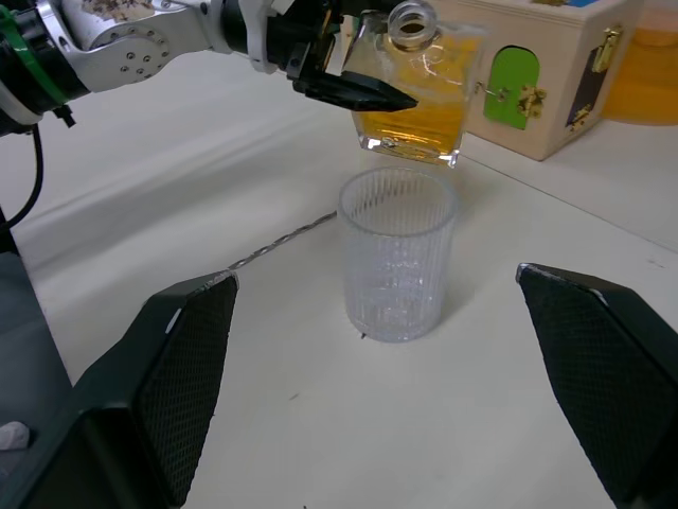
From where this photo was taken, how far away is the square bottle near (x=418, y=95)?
Around 281 millimeters
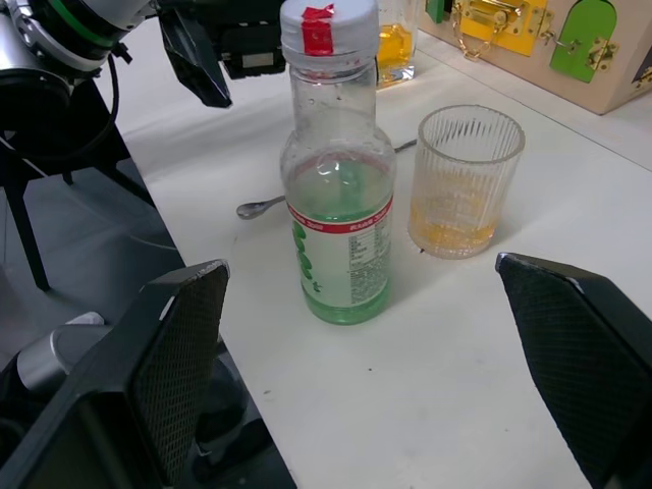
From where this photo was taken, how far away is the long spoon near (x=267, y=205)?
Around 359 millimeters
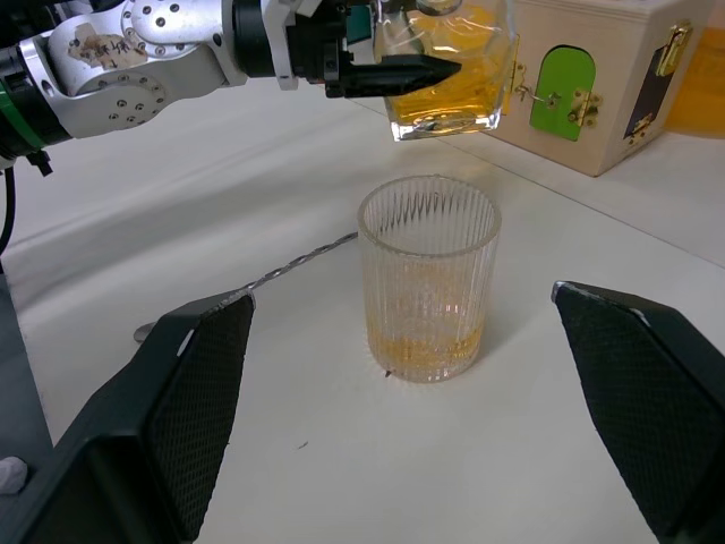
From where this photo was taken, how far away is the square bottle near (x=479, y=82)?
Around 303 millimeters
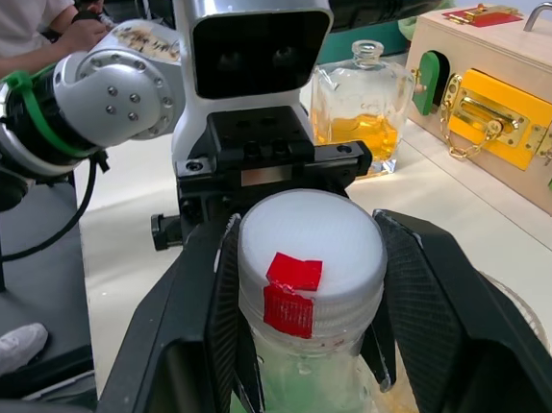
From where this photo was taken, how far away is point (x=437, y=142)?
Around 478 millimeters
